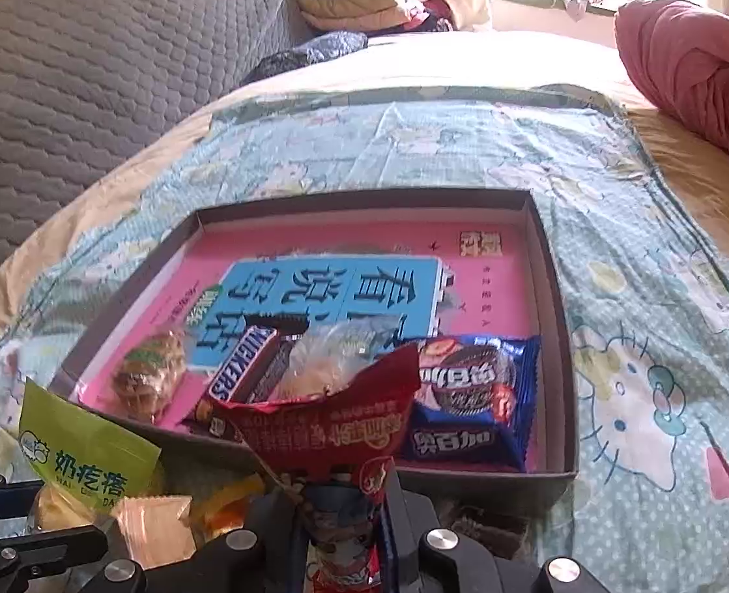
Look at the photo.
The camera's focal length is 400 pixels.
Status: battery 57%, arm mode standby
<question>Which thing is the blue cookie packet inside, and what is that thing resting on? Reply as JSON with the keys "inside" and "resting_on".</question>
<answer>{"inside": "shallow box", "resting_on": "light blue patterned cloth"}</answer>
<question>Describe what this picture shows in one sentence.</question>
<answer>A black gripper holds a red snack packet in front of a shallow box of packaged snacks on a bed.</answer>
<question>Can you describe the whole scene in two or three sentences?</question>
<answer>A shallow box with a pink inside sits on a light blue patterned cloth spread over a bed, with several wrapped snacks in it. More snacks lie in front of the box, near a black gripper that is holding a red packet. A grey quilted surface is on the left and a rolled pinkish-red bedding item is on the right.</answer>
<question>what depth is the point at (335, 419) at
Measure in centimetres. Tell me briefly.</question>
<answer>About 6.9 centimeters.</answer>
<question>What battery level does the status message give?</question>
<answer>The battery level is 57%.</answer>
